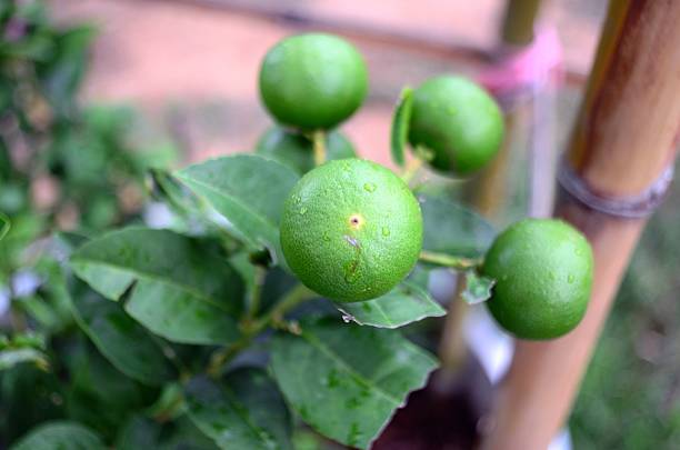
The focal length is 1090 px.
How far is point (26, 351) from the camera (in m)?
0.397
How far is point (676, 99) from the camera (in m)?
0.329
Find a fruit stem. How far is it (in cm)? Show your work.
Position in the image: (259, 328)
Edge pixels: (207, 370), (307, 288)
Apparent span = √((307 − 207)² + (370 − 288)²) = 129 px
Real span ≈ 4.5 cm
Depth = focal length × real span / apparent span = 1090 × 4.5 / 129 = 38.0 cm
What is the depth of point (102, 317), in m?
0.387
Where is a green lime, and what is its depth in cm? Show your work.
Position in the image: (351, 230)
Edge pixels: (292, 189), (410, 270)
Apparent span = √((410 − 292)² + (270 − 189)²) = 143 px
Real span ≈ 4.0 cm
Depth = focal length × real span / apparent span = 1090 × 4.0 / 143 = 30.5 cm
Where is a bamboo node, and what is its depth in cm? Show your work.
Position in the image: (616, 202)
Edge pixels: (560, 186), (662, 199)
Apparent span = √((662 − 560)² + (199 − 186)²) = 103 px
Real span ≈ 3.4 cm
Depth = focal length × real span / apparent span = 1090 × 3.4 / 103 = 36.0 cm
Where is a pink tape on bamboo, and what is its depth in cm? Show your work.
Position in the image: (526, 67)
Edge pixels: (489, 90), (560, 45)
Apparent span = √((560 − 489)² + (90 − 45)²) = 84 px
Real span ≈ 3.9 cm
Depth = focal length × real span / apparent span = 1090 × 3.9 / 84 = 50.6 cm
